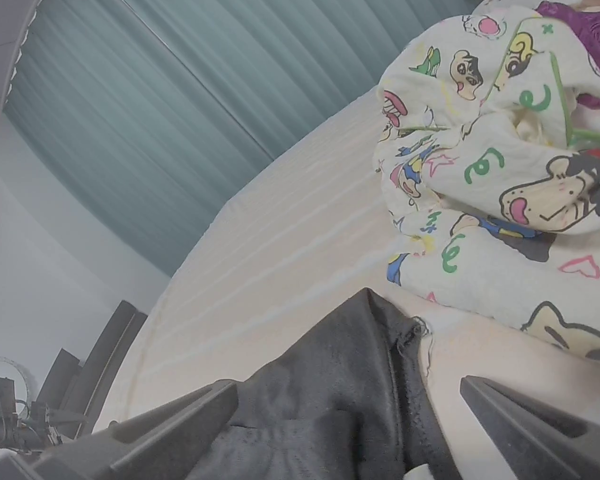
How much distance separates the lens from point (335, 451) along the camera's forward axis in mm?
80

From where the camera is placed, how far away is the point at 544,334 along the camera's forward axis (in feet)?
0.196

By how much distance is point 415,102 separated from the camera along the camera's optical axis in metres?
0.218

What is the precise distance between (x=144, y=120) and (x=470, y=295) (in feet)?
6.609

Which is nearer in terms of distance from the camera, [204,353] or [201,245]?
[204,353]

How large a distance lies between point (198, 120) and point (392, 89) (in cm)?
158.8

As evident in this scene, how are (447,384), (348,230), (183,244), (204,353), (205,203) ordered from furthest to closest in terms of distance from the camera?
(183,244) → (205,203) → (204,353) → (348,230) → (447,384)

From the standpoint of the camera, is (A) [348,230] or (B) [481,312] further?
(A) [348,230]

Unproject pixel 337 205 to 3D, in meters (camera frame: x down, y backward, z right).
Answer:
(-0.044, -0.306, 0.047)

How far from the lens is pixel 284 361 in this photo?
6.20 inches

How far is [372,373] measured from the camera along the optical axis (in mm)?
101

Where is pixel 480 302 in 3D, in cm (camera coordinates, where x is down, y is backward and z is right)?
(2.6, -8.6, 7.8)

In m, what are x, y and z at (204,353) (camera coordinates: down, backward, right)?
(0.140, -0.289, -0.125)

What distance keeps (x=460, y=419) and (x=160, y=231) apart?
7.795ft

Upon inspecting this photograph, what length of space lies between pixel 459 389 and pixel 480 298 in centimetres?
4.2

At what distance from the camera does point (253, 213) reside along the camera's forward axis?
632 millimetres

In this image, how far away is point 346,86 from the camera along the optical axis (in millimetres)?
1270

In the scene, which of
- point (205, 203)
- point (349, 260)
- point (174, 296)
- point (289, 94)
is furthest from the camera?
point (205, 203)

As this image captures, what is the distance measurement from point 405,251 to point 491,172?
7.4 centimetres

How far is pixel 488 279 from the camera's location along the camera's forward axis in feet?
0.275

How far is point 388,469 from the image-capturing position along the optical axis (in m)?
0.065

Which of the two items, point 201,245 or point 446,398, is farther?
point 201,245
